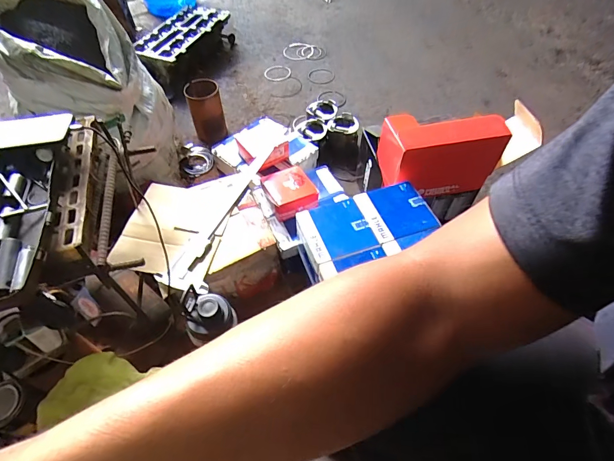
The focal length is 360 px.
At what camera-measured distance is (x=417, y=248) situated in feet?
0.78

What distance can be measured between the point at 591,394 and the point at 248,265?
54.1cm

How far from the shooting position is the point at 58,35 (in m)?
0.77

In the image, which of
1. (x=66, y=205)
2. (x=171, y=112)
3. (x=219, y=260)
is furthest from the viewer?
(x=171, y=112)

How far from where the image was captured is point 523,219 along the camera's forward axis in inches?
7.39

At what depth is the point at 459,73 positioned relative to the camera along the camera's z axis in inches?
53.49

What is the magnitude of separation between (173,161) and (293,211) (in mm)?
443

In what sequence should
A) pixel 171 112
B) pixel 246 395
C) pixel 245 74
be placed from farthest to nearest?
pixel 245 74, pixel 171 112, pixel 246 395

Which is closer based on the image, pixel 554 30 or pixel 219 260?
pixel 219 260

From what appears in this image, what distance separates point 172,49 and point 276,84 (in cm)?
40.0

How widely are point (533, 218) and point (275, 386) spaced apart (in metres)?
0.15

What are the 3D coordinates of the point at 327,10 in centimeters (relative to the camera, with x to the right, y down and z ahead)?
(9.4, -104.7, 170.8)

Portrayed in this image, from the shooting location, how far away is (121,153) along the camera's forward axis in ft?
2.14

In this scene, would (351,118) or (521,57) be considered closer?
(351,118)

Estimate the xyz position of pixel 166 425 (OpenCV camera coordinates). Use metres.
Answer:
(-0.064, 0.088, 0.157)

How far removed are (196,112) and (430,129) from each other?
69.4 cm

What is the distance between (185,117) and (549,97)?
3.984 feet

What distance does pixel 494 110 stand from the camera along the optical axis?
124.0 centimetres

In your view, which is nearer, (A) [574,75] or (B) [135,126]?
(B) [135,126]

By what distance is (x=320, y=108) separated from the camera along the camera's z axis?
110.3 centimetres

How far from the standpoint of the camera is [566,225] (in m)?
0.18

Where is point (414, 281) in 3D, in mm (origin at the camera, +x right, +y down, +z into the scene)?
(63, 30, 215)

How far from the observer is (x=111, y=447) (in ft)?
0.48
